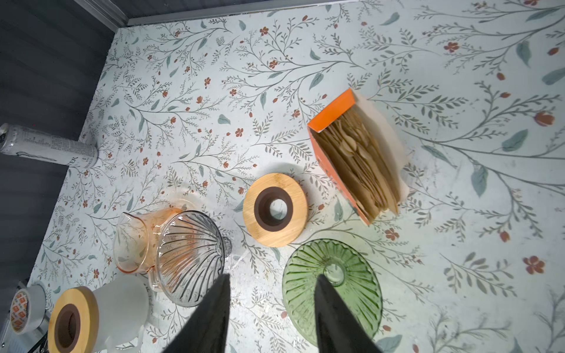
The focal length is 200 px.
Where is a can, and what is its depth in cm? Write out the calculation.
Position in the image: (45, 146)
Endpoints: (45, 161), (50, 134)
Apparent size = √((50 - 45)² + (161 - 134)²) = 27 px
Real size ≈ 5.5 cm
Depth = focal length × real size / apparent size = 200 × 5.5 / 27 = 40.7 cm
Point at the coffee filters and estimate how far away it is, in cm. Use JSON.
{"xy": [357, 159], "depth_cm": 19.2}
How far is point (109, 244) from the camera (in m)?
0.432
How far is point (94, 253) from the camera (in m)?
0.444
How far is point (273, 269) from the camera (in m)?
0.297
